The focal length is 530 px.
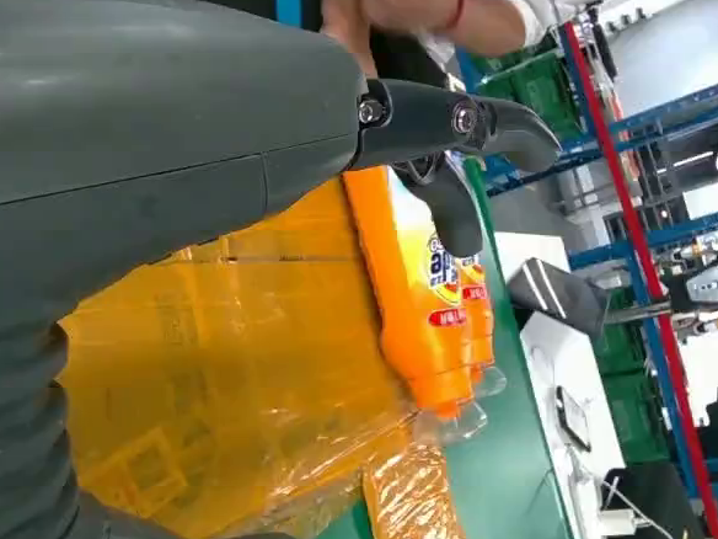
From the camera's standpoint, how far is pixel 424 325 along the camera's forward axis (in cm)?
43.1

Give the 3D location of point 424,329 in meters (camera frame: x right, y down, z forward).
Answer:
(0.055, 0.049, 0.430)

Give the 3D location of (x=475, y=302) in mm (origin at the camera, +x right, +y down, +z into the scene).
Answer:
(112, 31, 495)

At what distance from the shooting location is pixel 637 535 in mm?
774

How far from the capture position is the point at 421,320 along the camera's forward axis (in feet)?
1.41

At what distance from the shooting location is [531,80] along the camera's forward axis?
2416 mm

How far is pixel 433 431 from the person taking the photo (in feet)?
1.63

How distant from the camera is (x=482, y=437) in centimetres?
59.4

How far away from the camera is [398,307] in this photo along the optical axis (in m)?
0.44

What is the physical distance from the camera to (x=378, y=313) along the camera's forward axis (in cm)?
47.3

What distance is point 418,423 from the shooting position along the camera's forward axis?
48.0 centimetres

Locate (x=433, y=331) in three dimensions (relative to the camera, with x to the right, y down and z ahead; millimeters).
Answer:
(63, 52, 434)
